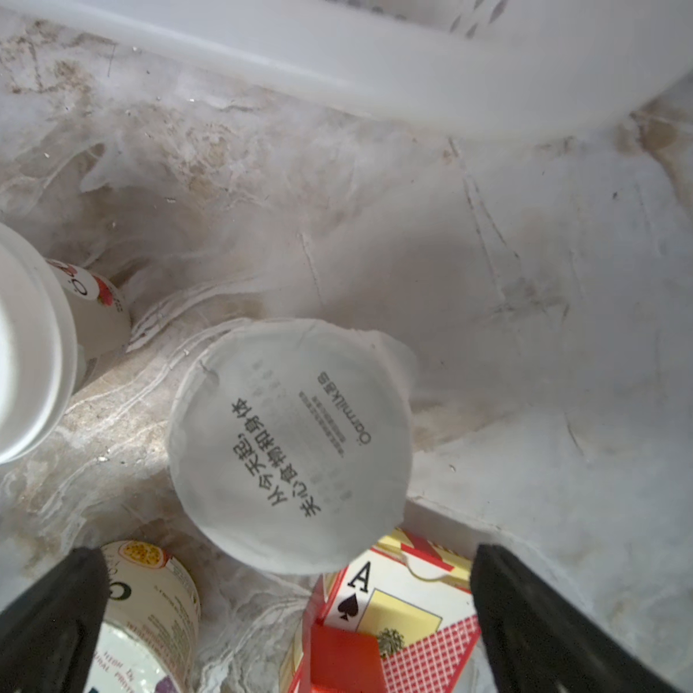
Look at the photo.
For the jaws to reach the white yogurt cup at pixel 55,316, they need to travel 2.7 in left, 1.8 in up and 1.5 in forward.
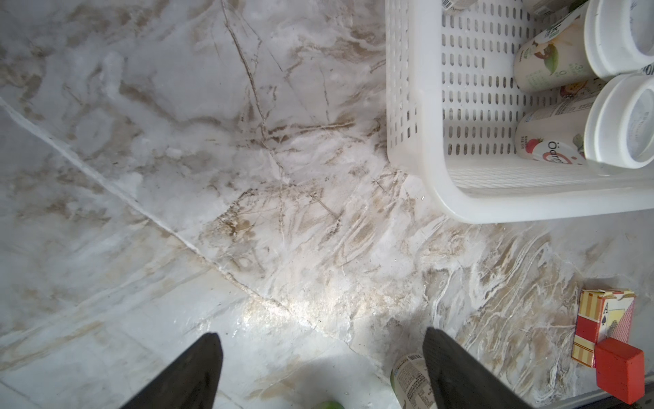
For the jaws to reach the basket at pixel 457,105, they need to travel 5.2 in right, 2.9 in up and 7.2 in forward.
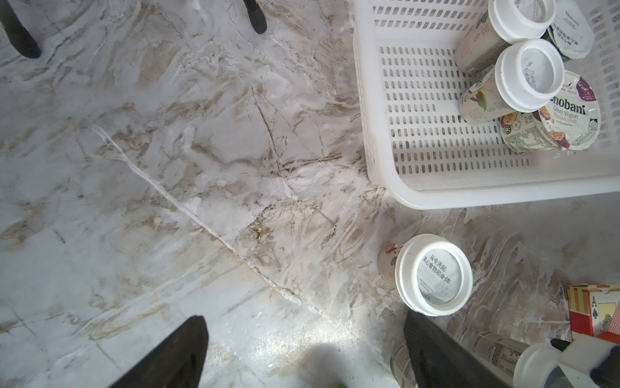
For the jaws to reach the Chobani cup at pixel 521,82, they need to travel 8.7 in right, 3.5 in up and 7.4 in forward.
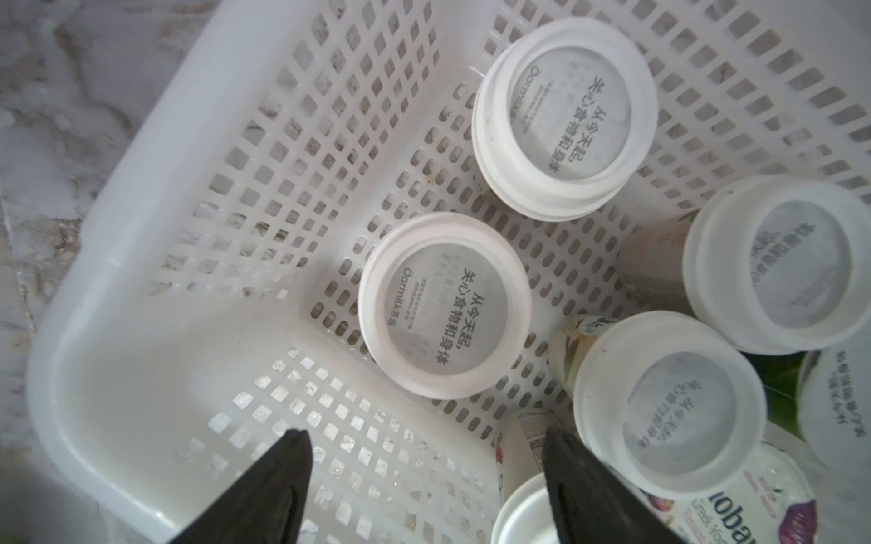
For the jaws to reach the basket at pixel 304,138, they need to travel 2.1 in left, 3.0 in up and 2.9 in forward.
